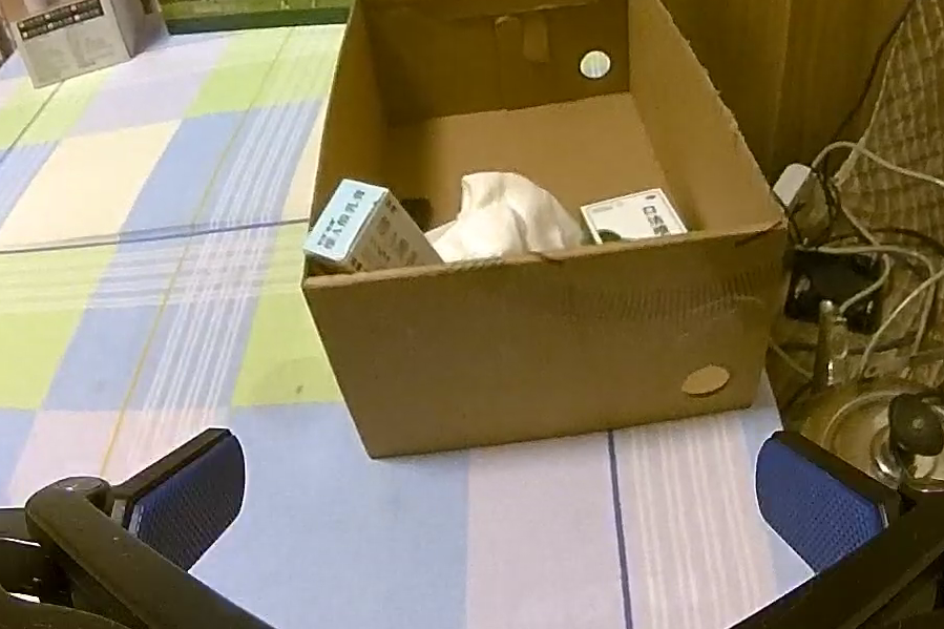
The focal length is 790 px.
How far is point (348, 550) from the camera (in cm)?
37.6
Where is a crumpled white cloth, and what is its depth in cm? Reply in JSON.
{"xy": [508, 211], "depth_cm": 44.0}
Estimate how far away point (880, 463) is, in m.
0.518
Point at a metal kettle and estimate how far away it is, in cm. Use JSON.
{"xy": [903, 424], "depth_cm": 51.2}
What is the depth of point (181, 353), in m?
0.494
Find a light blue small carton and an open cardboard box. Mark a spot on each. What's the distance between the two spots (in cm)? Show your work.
Light blue small carton: at (369, 237), depth ≈ 33.9 cm
Open cardboard box: at (533, 351), depth ≈ 36.6 cm
Gap across the image ≈ 9.0 cm
Depth gap = 36.6 - 33.9 = 2.7 cm
Straight-line distance = √(gap across the image² + depth gap²) = √(9.0² + 2.7²) = 9.4 cm
